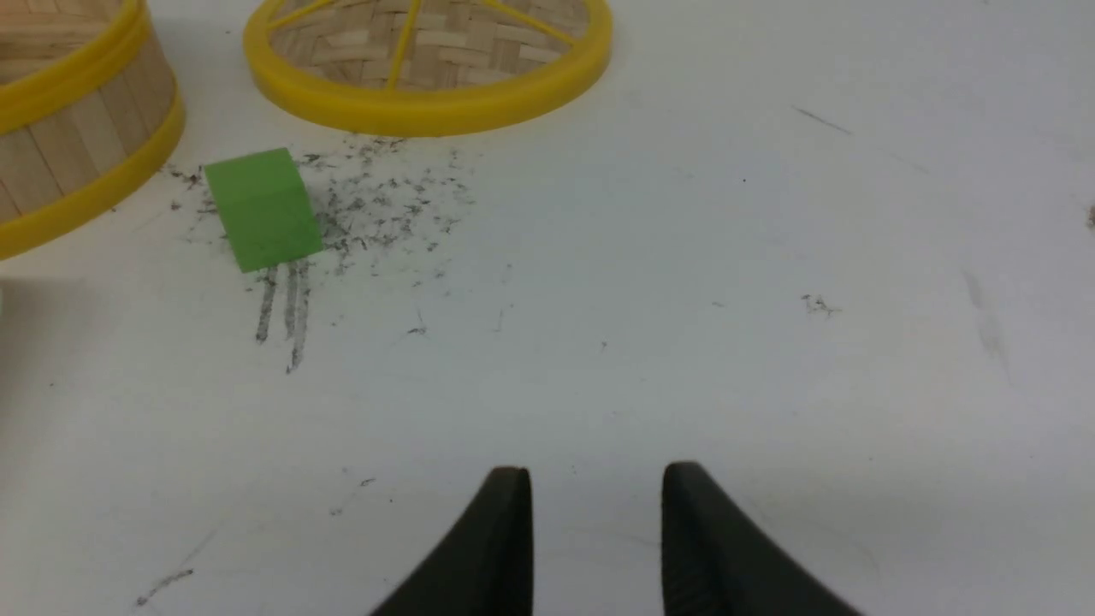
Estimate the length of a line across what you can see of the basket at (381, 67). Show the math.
Actual span ≈ 20.1 cm
Opposite edges: (251, 68), (605, 68)
Span in the image = 605 - 251 = 354 px
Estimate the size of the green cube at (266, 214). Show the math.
Actual span ≈ 4.7 cm
Opposite edges: (247, 156), (282, 262)
Span in the image = √((282 - 247)² + (262 - 156)²) = 112 px
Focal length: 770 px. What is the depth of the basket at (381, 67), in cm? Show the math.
Distance from the camera = focal length · actual span / span in the image = 770 · 20.1 / 354 = 43.7 cm
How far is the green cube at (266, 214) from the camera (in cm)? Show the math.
Distance from the camera = focal length · actual span / span in the image = 770 · 4.7 / 112 = 32.3 cm
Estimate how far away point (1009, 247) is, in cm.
34.8
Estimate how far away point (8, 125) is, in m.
0.317
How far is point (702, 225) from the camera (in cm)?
36.2
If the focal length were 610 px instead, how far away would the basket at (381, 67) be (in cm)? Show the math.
Distance from the camera = focal length · actual span / span in the image = 610 · 20.1 / 354 = 34.6 cm
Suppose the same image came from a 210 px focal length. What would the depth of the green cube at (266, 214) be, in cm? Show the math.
Distance from the camera = focal length · actual span / span in the image = 210 · 4.7 / 112 = 8.8 cm
